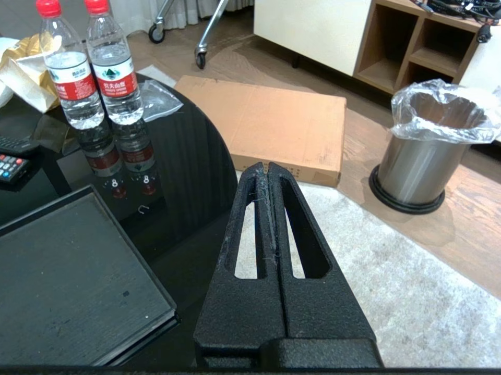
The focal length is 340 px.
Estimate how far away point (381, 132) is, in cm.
135.4
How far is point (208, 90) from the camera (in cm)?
142.0
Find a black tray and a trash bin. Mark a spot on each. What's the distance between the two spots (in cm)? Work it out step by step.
Black tray: at (45, 295), depth ≈ 38.7 cm
Trash bin: at (451, 116), depth ≈ 96.6 cm
Difference in the image plane ≈ 90.3 cm
Depth difference = 96.6 - 38.7 = 57.9 cm
Straight-line distance = √(difference in the image plane² + depth difference²) = √(90.3² + 57.9²) = 107.3 cm
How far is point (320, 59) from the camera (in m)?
1.503
